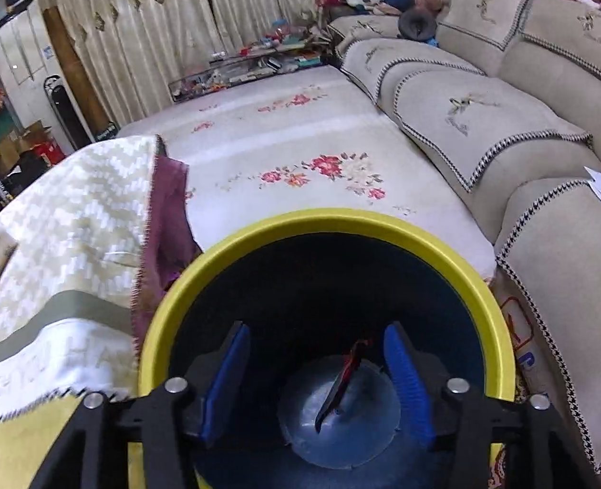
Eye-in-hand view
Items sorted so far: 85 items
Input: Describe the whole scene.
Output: A gripper with two blue-padded fingers is over a round, dark-inside bin with a yellow rim, and a slim red-and-black object lies in the bin. Behind it is a pale surface with a floral pattern, with beige sofa seating on the right and patterned fabric on the left. Light curtains and a cluster of small items are in the background.
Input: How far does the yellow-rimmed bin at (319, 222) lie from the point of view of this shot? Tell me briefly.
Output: Depth: 8.6 inches.
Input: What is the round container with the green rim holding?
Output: The container's rim is yellow, not green, and it holds a slim red-and-black object.
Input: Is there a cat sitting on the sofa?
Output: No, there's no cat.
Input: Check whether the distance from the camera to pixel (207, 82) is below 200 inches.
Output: yes
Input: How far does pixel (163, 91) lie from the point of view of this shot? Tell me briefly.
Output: Close to 84.4 inches.
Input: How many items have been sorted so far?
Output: So far, 85 items have been sorted.
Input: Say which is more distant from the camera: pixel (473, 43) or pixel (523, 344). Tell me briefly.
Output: Pixel (473, 43) lies farther out.
